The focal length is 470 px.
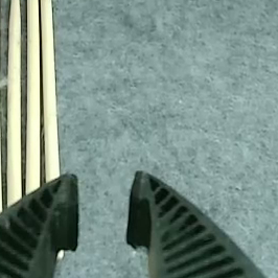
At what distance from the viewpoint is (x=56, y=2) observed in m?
0.24

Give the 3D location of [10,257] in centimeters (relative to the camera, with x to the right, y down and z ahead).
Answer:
(-2.6, 2.4, 9.7)

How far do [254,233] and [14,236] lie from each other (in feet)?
0.44

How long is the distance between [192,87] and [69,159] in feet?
0.26

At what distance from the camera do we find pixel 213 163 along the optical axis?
0.22m

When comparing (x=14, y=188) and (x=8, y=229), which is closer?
(x=8, y=229)

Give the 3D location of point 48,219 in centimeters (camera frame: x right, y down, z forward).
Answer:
(-2.1, 1.8, 10.9)

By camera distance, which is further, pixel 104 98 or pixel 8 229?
pixel 104 98

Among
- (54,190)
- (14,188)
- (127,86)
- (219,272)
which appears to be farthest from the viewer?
(127,86)

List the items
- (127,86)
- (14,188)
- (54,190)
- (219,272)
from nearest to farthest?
(219,272)
(54,190)
(14,188)
(127,86)

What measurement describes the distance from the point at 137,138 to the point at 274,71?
0.10 metres

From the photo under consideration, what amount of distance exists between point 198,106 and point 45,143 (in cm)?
8.1

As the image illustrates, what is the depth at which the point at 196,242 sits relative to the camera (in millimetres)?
102

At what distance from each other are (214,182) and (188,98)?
0.04 metres

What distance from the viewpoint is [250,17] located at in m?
0.28

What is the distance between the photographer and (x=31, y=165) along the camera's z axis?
0.19 m

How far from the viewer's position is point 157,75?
237 millimetres

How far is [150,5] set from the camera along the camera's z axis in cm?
26.0

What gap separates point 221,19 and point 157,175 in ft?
0.38

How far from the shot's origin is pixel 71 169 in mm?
196

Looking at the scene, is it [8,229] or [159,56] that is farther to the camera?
[159,56]

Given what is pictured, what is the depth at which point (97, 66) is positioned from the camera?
22.7 centimetres

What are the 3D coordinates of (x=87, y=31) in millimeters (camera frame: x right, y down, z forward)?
(-26, -55, 236)
